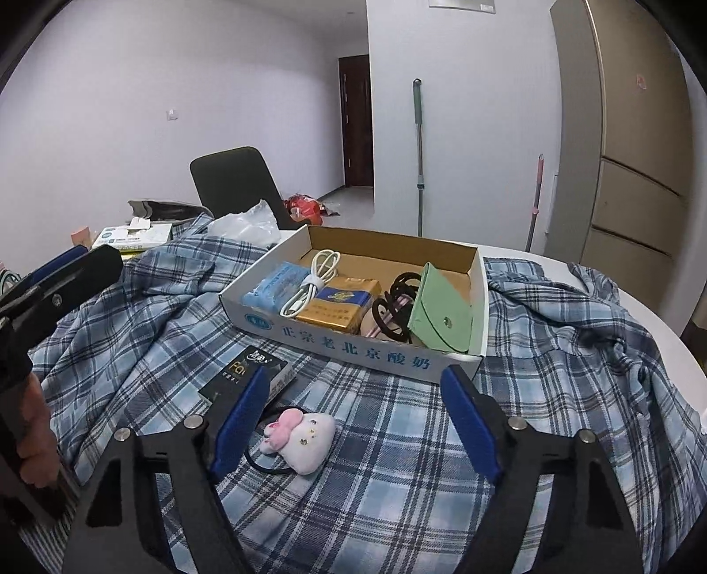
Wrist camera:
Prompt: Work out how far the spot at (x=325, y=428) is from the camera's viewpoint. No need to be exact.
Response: 15 cm

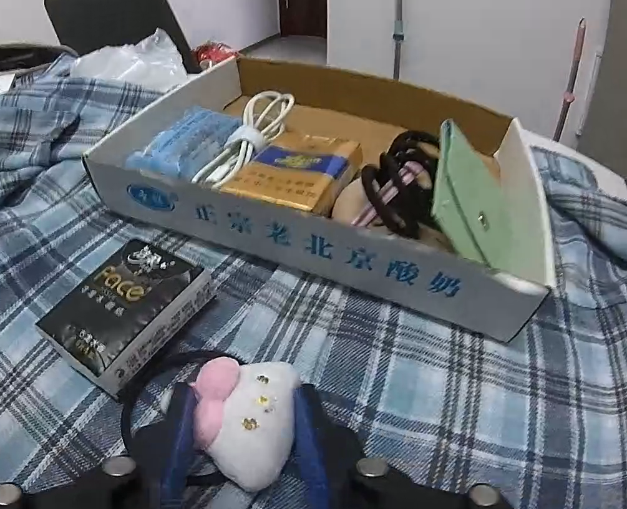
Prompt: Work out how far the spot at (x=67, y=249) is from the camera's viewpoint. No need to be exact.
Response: 19 cm

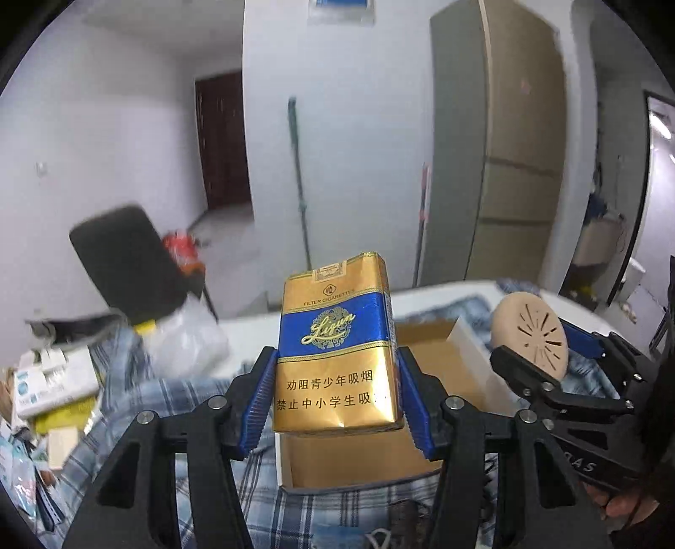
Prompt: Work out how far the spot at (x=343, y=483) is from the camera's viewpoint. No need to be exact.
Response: 19 cm

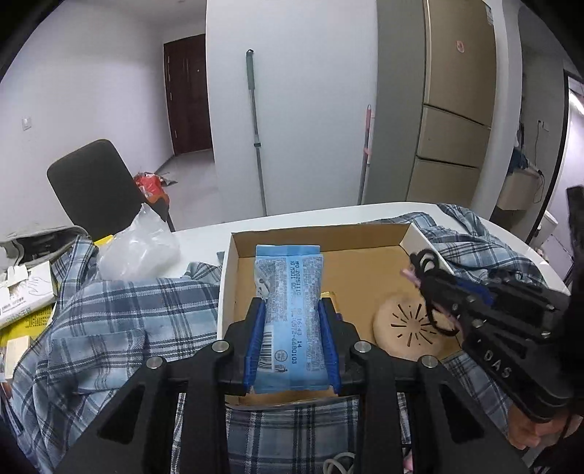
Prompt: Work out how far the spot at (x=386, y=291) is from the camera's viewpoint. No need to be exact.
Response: 24 cm

